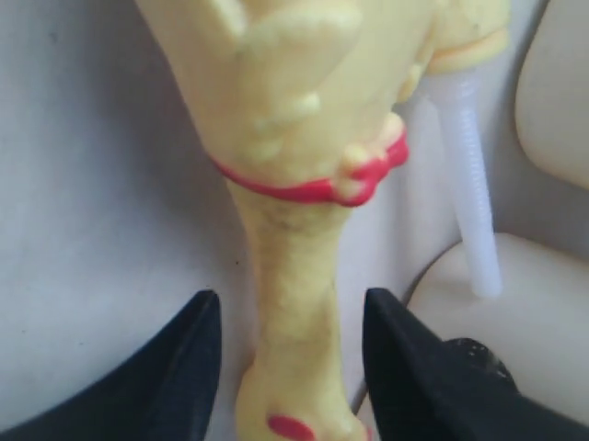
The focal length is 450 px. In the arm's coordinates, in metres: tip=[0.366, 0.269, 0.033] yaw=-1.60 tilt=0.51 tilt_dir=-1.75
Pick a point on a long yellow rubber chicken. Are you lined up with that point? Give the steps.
Long yellow rubber chicken: pixel (291, 84)
Where the gripper would land: (268, 293)
Gap right in the image ≈ -0.009 m (as if seen from straight overhead; perspective puts the point's pixel right of the landing spot)
Gap up in the image ≈ 0.064 m
Image right, in the arm's axes = (cos(yaw), sin(yaw)) = (cos(-1.60), sin(-1.60)) = (-0.029, -1.000)
Image up, in the arm's axes = (-sin(yaw), cos(yaw)) = (1.000, -0.029)
Move = gap right × image right + gap up × image up = -0.009 × (-0.029, -1.000) + 0.064 × (1.000, -0.029) = (0.064, 0.007) m
Target = tip + move = (0.366, 0.269) + (0.064, 0.007) = (0.430, 0.276) m
Distance to move = √(0.064² + 0.007²) = 0.064 m
Lined up (within 0.02 m)? 0.064 ≥ 0.02, so no
